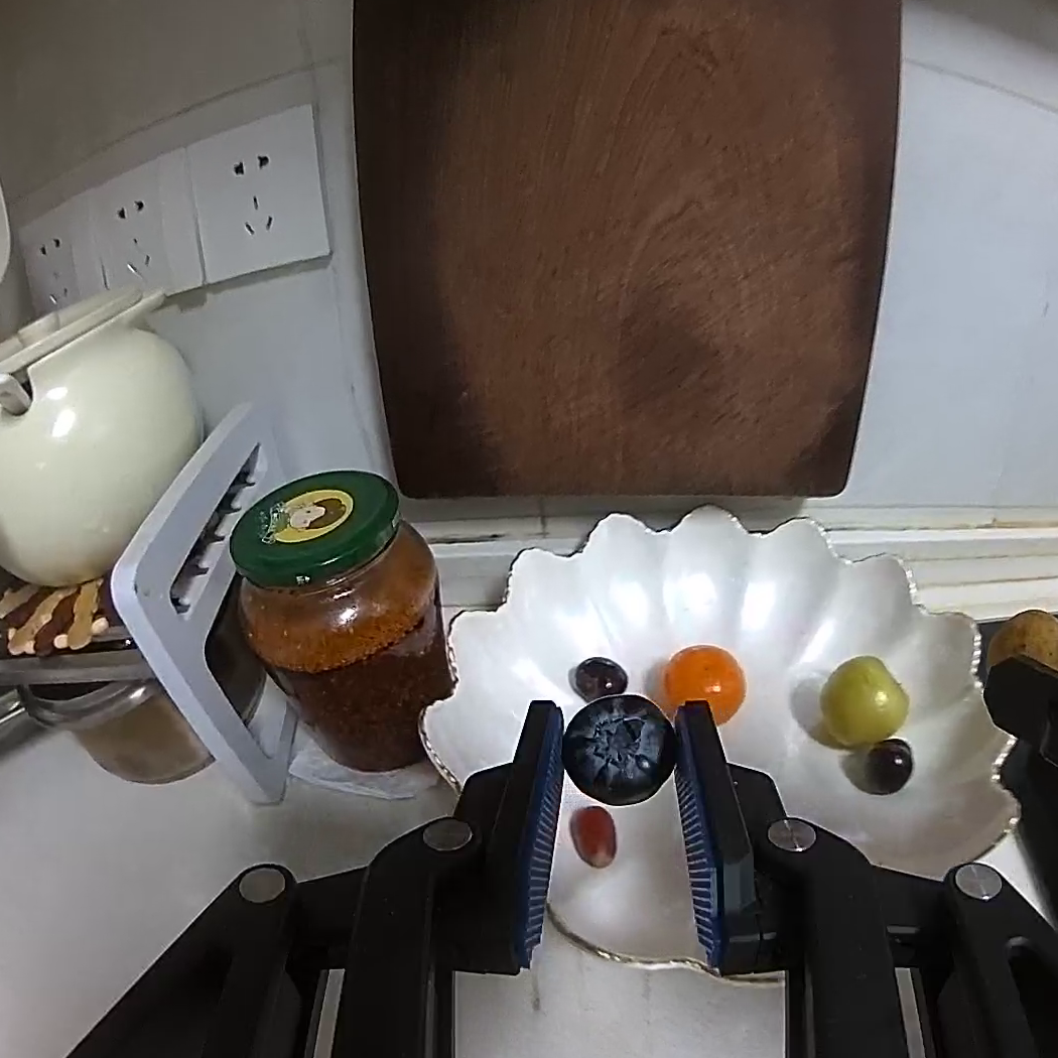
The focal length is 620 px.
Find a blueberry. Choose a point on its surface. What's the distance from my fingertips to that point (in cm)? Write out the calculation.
Where the fingertips would meet: at (615, 721), depth ≈ 13.1 cm
Blueberry: at (621, 749), depth ≈ 11.1 cm
Ahead = object depth - fingertip depth = 11.1 - 13.1 = -2.0 cm
Right of the fingertips ≈ 0.1 cm
Down from the fingertips ≈ 0.0 cm
Straight-line distance = √(ahead² + right² + down²) = √((-2.0)² + 0.1² + 0.0²) = 2.0 cm
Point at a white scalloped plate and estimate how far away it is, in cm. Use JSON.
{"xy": [726, 562], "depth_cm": 38.8}
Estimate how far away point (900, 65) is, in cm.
20.7
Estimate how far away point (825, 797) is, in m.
0.289
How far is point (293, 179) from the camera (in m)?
0.252
